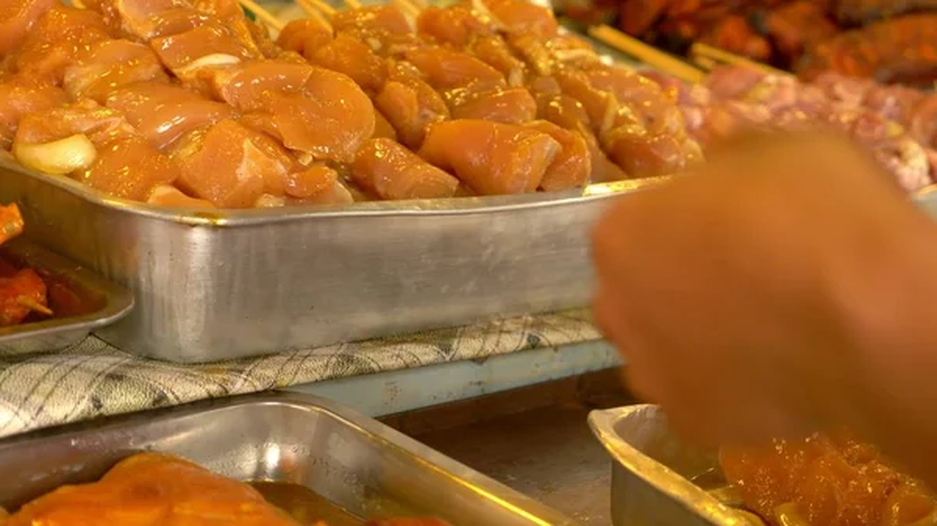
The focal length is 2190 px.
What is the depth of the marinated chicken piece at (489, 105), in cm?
97.6
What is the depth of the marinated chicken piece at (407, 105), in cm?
96.5
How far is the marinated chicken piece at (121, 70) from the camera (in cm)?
91.8
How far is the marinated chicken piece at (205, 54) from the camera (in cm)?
93.0
